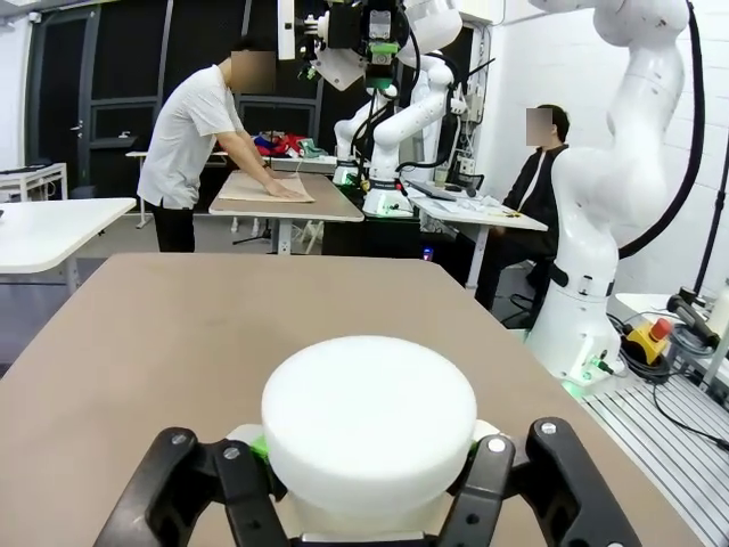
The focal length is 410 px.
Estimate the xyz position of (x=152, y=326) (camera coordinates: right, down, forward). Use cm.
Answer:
(-24.7, 5.4, 43.9)

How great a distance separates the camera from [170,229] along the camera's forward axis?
1.713 metres

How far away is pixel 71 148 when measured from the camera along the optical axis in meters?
3.936

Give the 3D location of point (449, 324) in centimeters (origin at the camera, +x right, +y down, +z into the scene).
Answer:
(11.2, 5.7, 52.5)

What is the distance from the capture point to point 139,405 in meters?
0.311

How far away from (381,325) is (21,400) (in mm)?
413

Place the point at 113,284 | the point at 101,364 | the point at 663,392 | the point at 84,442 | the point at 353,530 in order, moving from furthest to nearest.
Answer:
the point at 663,392
the point at 113,284
the point at 101,364
the point at 84,442
the point at 353,530

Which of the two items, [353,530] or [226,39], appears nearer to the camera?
[353,530]

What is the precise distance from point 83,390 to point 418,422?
35.7cm

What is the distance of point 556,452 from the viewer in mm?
91

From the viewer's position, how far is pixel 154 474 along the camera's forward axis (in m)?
0.085

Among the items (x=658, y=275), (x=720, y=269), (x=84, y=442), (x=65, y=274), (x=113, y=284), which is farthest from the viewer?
(x=658, y=275)

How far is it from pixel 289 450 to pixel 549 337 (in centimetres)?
66.8

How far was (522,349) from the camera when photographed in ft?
1.564

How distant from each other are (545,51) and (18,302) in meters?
4.715

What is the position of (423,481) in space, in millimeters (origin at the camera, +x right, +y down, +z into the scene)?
(13, 43, 81)

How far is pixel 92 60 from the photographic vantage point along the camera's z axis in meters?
3.544

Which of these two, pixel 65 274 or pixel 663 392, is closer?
pixel 663 392

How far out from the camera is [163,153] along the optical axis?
1.562 m

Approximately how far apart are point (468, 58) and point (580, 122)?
208.1 centimetres

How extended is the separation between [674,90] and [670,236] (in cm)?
207.2

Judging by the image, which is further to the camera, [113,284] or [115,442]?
[113,284]

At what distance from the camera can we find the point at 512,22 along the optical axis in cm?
347.2
